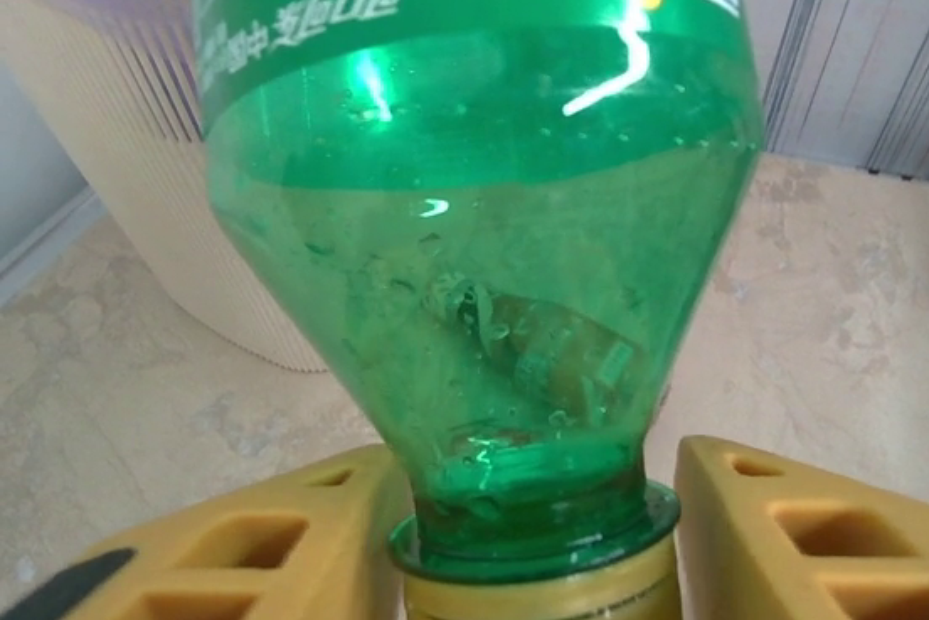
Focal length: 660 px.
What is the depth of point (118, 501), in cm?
36.7
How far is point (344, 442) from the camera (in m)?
0.396
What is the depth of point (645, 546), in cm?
6.3
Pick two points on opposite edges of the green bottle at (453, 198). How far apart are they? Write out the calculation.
Actual size ~ 5.4 cm
Endpoints: (217, 215), (748, 177)
Size in the image = sqrt((748 - 217)**2 + (215 - 177)**2) = 532 px
